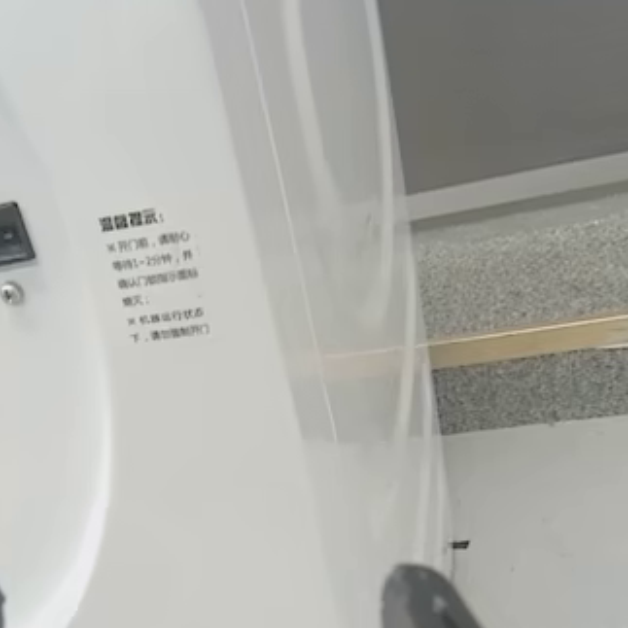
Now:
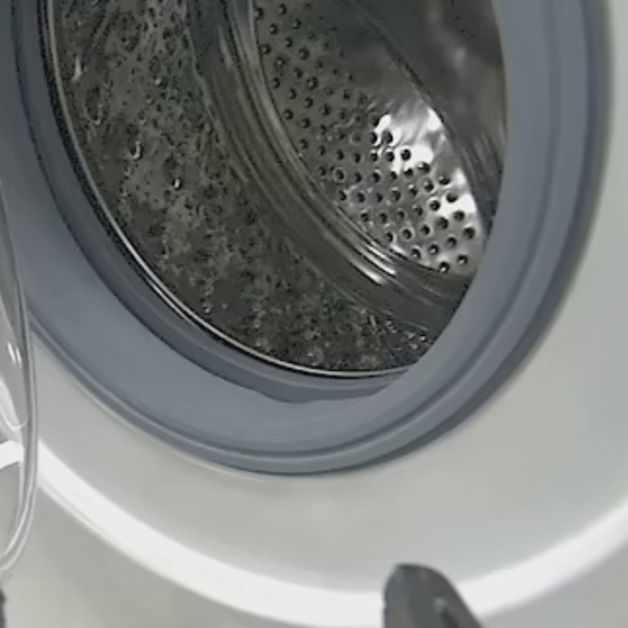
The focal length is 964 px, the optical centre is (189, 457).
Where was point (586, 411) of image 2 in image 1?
[22, 480]
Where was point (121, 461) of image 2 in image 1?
out of view
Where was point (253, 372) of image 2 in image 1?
out of view
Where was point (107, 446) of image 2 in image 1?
out of view
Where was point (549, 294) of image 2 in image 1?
out of view
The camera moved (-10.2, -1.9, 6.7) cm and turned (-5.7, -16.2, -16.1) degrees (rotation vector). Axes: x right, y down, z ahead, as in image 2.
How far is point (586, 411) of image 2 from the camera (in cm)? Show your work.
Match in image 1: (22, 480)
Lens distortion: small
Without the rotation = (22, 480) rotated by (5.7, 16.2, 16.1) degrees = (307, 376)
Parallax in x = 307 - 586 = -279 px
Pixels from centre = 307 - 189 = 118 px
Depth = (focal length × move right - pixels from centre × move ahead) / parallax = (964 × (-10.2) - 118 × 6.7) / (-279) = (-9832.8 - 790.6) / (-279) = -10623.4 / (-279) = 38.1 cm
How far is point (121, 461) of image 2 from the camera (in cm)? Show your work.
Match in image 1: out of view, so can't triangulate
Depth by eye ≈ 57.8 cm
